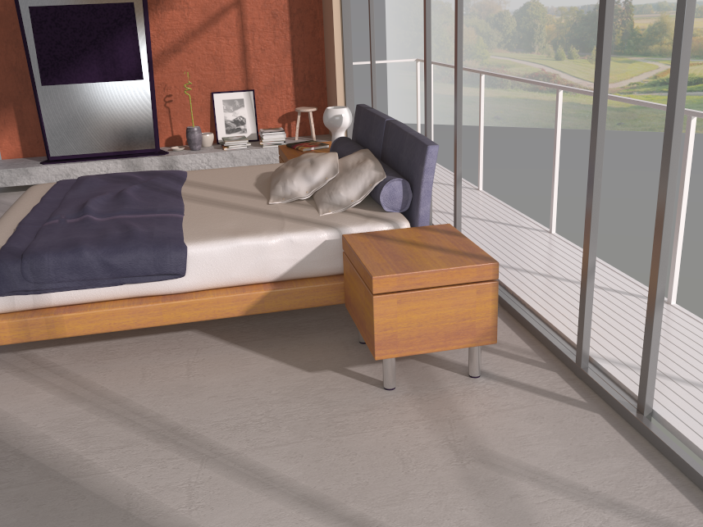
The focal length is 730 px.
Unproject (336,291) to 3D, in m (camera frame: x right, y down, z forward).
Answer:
(-0.08, 0.14, 3.72)

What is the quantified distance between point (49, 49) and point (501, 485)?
626cm

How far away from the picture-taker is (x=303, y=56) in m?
7.92

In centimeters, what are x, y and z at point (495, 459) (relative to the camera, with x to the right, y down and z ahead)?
(54, 73, 273)

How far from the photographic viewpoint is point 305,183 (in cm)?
427

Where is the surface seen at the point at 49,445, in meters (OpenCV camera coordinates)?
(-1.22, 0.74, 2.95)

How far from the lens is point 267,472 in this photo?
8.91 feet

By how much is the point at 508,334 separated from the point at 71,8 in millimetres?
5487

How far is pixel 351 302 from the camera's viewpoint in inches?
139

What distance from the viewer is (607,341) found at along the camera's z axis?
3457 mm

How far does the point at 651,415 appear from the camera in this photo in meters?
2.88

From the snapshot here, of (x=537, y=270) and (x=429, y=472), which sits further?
(x=537, y=270)

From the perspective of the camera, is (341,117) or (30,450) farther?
(341,117)

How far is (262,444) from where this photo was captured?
9.48 feet

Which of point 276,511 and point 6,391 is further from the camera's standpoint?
point 6,391

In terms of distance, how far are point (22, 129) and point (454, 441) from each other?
21.0 feet

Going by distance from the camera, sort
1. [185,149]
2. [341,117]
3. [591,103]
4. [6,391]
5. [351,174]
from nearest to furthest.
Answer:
[6,391] → [351,174] → [341,117] → [185,149] → [591,103]

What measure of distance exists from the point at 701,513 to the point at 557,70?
2204 cm

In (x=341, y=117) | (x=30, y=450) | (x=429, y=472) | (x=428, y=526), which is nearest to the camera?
(x=428, y=526)

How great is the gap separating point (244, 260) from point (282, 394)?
741mm

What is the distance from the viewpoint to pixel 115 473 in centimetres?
275

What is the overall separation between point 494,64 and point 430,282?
21.9m

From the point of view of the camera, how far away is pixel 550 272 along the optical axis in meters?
4.35
